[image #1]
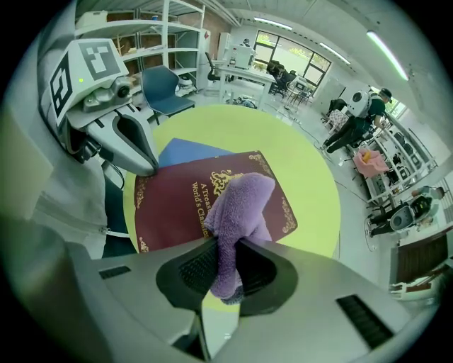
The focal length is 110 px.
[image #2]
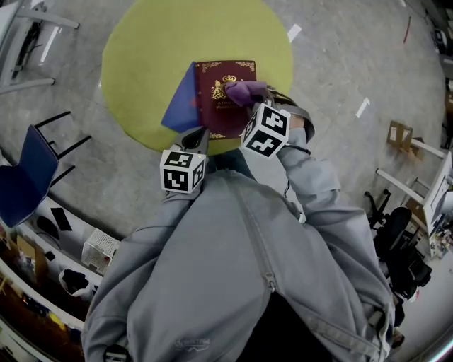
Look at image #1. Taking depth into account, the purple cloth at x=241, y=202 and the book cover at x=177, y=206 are 8.8 cm apart.
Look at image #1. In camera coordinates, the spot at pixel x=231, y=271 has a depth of 8.6 cm.
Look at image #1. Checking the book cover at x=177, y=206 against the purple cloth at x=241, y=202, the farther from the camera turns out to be the book cover.
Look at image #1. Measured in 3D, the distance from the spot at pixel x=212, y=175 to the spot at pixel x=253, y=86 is 171.8 cm.
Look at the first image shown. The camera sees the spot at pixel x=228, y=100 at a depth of 194.8 cm.
